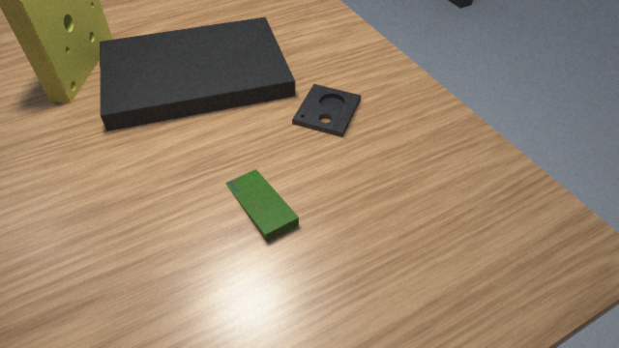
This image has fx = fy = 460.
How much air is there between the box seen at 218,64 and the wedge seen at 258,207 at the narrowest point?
12 cm
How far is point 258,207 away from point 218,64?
25 cm
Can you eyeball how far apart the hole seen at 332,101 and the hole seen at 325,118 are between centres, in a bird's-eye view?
4 cm
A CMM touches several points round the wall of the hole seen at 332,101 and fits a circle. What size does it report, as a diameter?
3 cm
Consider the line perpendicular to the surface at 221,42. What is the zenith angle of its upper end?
0°
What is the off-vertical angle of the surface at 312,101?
90°
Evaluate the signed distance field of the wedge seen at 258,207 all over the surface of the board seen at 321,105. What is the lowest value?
9 cm
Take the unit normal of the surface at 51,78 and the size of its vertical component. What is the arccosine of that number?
90°
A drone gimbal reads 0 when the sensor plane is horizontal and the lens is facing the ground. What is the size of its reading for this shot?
41°
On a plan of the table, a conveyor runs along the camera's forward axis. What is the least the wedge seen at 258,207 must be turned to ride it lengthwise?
34°
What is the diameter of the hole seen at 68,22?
2 cm
